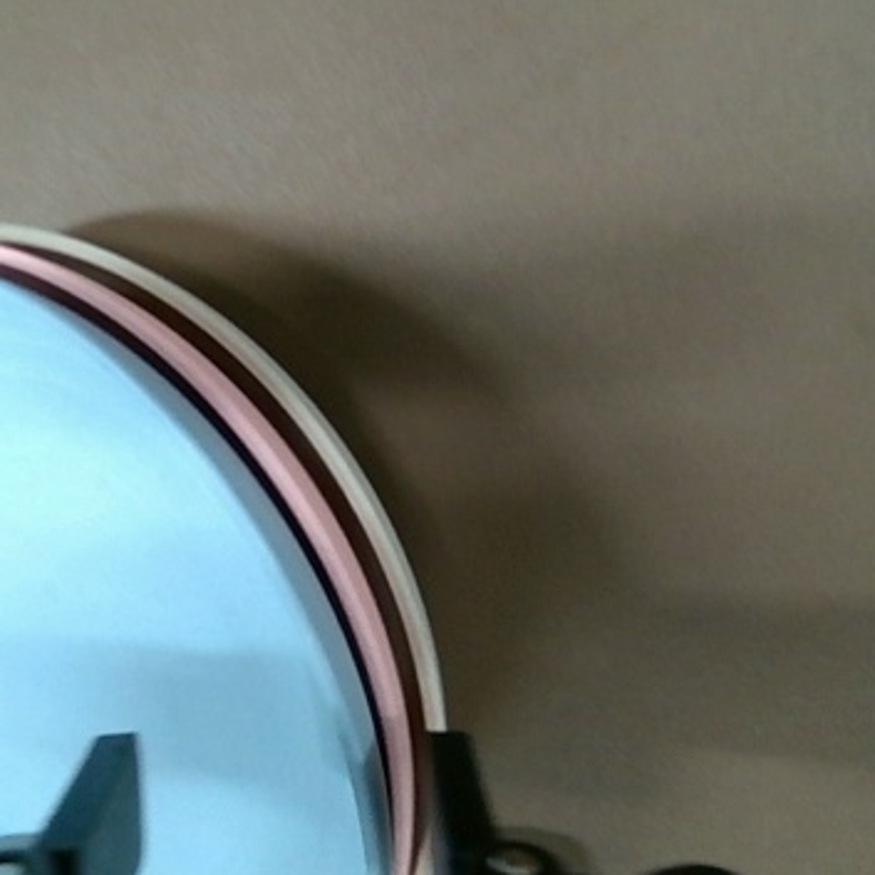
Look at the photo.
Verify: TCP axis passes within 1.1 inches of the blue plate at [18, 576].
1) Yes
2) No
2
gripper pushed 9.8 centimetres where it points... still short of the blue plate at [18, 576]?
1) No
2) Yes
1
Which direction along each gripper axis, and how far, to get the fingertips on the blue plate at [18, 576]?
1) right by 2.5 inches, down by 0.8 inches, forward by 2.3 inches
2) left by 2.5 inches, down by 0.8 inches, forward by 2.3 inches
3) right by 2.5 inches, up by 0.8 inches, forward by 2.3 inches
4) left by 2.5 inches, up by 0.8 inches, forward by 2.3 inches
4
